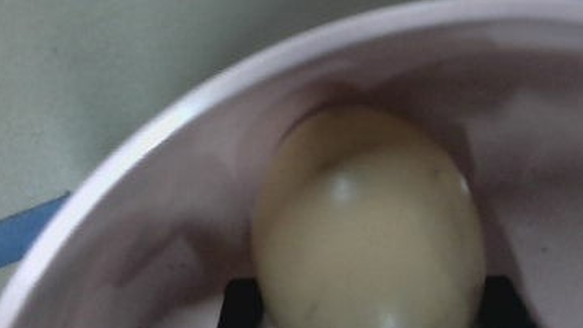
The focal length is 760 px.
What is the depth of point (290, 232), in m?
0.14
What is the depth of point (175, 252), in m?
0.16
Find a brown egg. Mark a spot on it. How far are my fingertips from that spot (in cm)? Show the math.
Where the fingertips would meet: at (367, 326), depth: about 16.0 cm
Brown egg: at (370, 250), depth: about 13.8 cm
Ahead = object depth - fingertip depth = 13.8 - 16.0 = -2.2 cm
Right of the fingertips: about -0.1 cm
Down from the fingertips: about -2.2 cm
Straight-line distance = sqrt(ahead^2 + right^2 + down^2) = sqrt((-2.2)^2 + (-0.1)^2 + (-2.2)^2) = 3.1 cm
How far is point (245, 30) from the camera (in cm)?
16.6
